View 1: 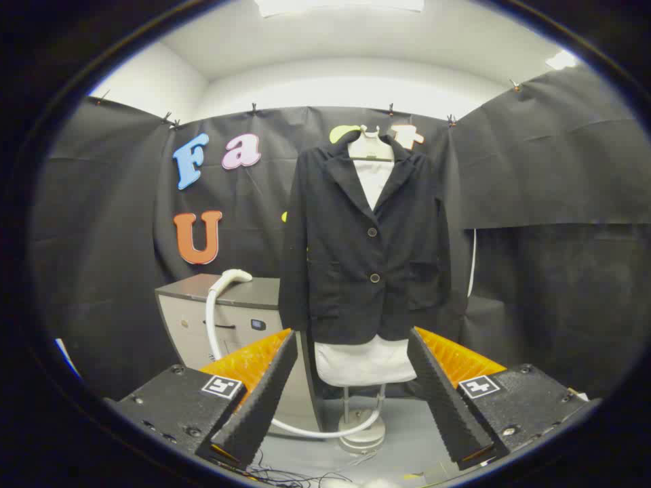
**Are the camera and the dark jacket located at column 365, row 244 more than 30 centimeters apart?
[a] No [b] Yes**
b

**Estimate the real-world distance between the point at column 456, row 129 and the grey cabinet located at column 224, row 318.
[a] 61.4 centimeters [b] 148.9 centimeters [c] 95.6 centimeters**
b

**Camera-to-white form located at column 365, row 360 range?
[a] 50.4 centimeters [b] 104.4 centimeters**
a

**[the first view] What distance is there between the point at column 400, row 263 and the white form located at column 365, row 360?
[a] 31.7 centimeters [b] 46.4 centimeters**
a

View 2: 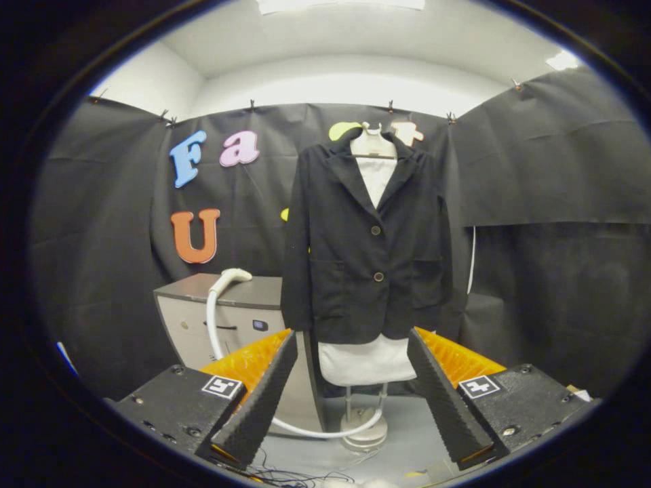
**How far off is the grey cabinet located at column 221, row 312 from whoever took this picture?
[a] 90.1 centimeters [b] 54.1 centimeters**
b

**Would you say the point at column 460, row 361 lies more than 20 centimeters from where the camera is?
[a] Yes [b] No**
b

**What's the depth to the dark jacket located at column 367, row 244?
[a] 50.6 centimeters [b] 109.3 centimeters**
a

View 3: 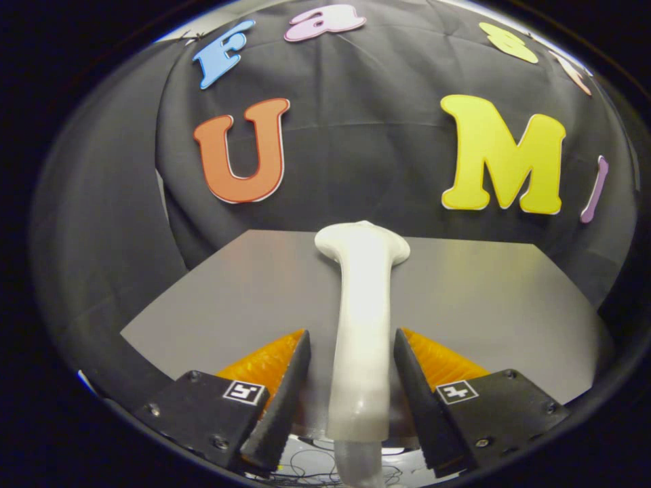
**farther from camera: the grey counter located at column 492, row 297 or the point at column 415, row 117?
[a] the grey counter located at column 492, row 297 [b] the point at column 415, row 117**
b

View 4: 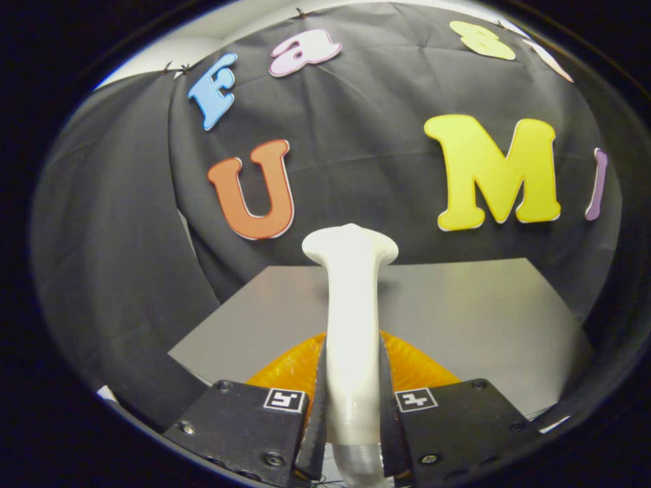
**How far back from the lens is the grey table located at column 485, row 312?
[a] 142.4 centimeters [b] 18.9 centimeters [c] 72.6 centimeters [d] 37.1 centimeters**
b

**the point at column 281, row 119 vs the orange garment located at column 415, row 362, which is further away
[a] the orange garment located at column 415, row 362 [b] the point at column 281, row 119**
b

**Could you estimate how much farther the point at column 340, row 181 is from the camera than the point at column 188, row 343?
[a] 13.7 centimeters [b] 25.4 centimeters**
b

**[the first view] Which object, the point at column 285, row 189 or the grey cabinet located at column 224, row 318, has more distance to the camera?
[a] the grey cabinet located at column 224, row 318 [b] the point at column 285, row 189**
b

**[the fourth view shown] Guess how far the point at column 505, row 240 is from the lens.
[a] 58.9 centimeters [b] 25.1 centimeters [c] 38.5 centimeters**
c

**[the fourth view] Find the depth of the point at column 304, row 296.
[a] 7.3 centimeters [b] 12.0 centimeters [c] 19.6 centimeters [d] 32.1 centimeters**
d

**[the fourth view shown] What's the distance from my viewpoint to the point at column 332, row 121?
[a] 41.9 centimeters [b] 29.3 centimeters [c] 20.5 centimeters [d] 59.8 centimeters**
a

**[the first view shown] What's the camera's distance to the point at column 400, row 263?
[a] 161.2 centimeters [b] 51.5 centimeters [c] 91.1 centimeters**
b

